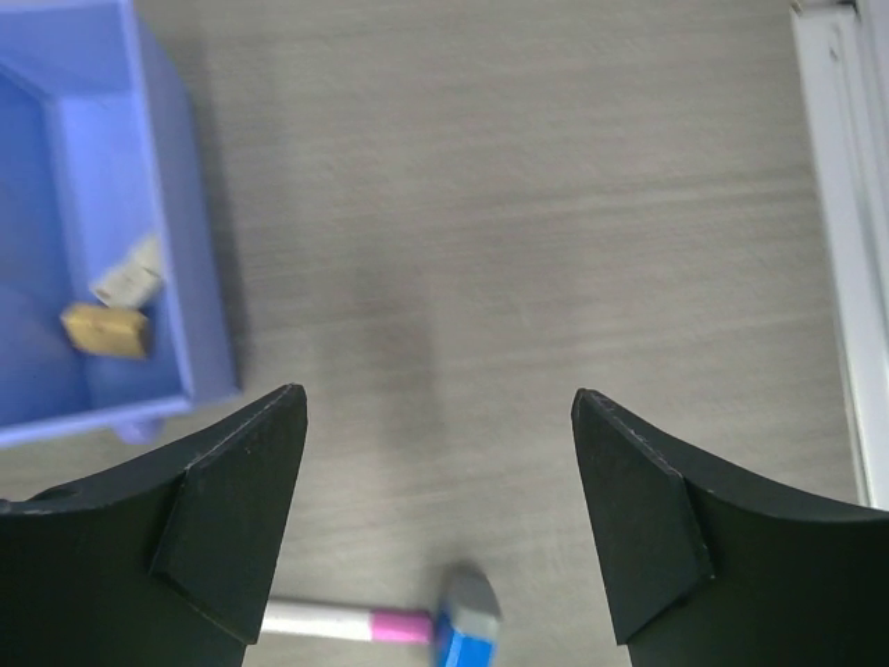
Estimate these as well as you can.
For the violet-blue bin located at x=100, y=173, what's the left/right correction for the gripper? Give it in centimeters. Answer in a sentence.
The TCP must translate sideways to align with the violet-blue bin located at x=100, y=173, by 17.7 cm left.

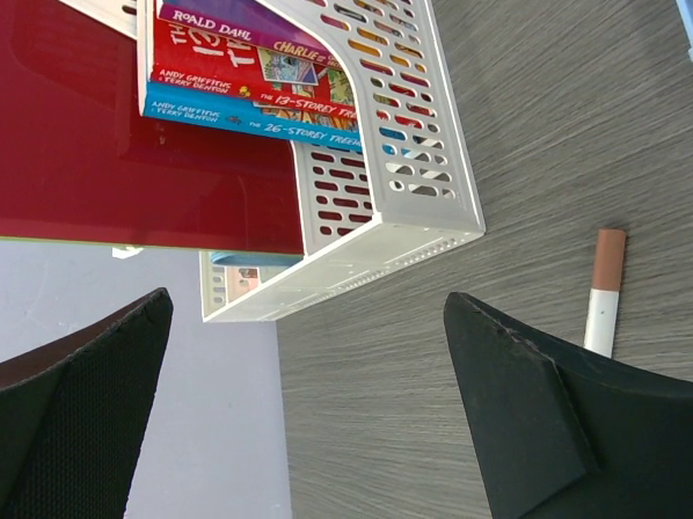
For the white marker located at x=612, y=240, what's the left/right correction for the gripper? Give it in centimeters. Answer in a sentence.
The TCP must translate sideways to align with the white marker located at x=612, y=240, by 14.6 cm right.

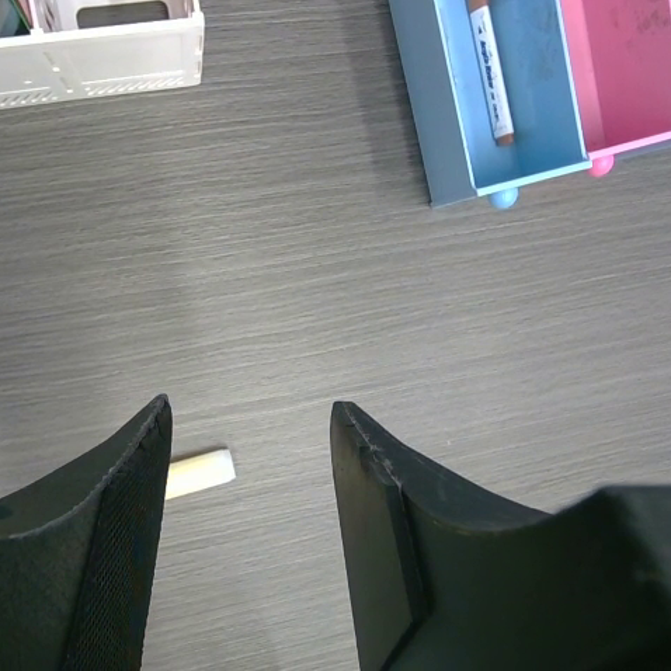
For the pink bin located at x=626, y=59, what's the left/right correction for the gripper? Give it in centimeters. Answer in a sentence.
The TCP must translate sideways to align with the pink bin located at x=626, y=59, by 24.9 cm right.

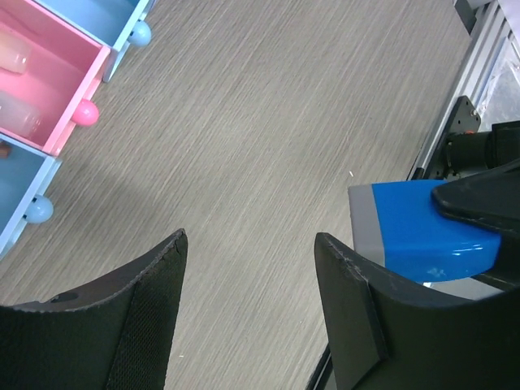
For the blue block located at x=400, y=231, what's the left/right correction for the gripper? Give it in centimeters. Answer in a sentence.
The TCP must translate sideways to align with the blue block located at x=400, y=231, by 5.4 cm right.

